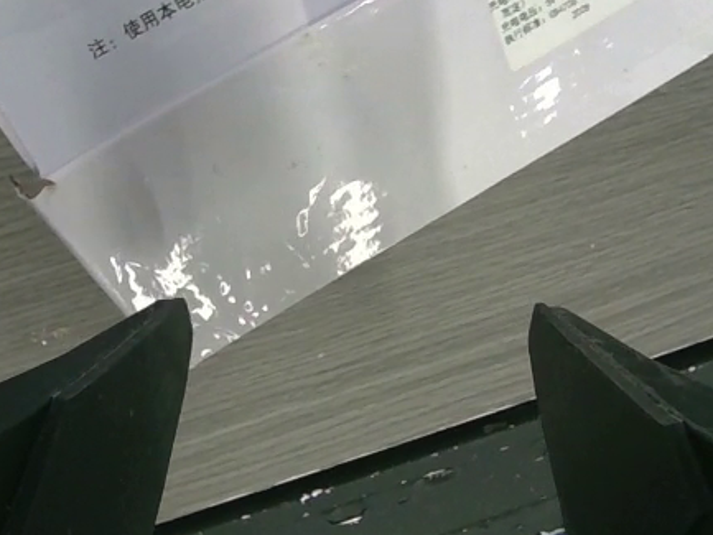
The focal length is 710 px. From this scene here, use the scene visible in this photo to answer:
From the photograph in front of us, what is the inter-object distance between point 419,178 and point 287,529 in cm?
17.4

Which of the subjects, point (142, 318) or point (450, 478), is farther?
point (450, 478)

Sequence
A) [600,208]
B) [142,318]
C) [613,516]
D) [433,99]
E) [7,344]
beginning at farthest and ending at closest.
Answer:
[600,208] > [7,344] > [433,99] > [142,318] > [613,516]

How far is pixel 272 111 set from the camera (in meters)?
0.153

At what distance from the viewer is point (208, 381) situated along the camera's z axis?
0.260 meters

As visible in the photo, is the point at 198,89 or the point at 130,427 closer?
the point at 130,427

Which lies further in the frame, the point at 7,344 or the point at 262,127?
the point at 7,344

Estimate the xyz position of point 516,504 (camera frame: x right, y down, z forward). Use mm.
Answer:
(68, 101, 306)

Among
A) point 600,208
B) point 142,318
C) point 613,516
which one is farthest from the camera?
point 600,208

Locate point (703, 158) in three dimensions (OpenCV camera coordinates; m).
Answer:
(0.141, -0.044, 0.282)

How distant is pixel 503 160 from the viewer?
17.2cm

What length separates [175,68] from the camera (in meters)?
0.146

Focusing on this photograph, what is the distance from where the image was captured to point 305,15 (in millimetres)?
149

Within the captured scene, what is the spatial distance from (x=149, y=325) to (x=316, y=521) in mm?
181

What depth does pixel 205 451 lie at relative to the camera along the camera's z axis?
0.877 ft

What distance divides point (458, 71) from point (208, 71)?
0.185ft

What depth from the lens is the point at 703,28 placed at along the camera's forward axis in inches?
6.97

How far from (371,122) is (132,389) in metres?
0.078

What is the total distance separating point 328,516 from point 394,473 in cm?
3.1

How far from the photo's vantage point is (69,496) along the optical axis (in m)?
0.094

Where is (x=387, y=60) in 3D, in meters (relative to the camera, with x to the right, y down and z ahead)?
(0.007, -0.046, 0.156)

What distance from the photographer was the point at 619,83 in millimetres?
175

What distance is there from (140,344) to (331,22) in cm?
7.8
